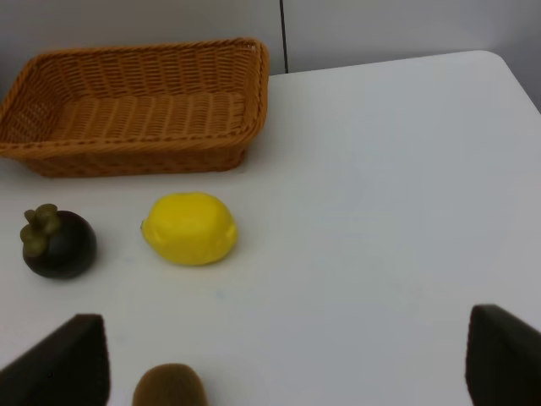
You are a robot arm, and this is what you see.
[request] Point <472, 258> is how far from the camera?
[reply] 450 mm
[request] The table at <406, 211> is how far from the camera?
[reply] 492 mm
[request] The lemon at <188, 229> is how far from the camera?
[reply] 435 mm
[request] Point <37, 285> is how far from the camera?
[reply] 471 mm
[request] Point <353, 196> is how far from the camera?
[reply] 511 mm
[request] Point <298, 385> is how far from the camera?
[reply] 388 mm
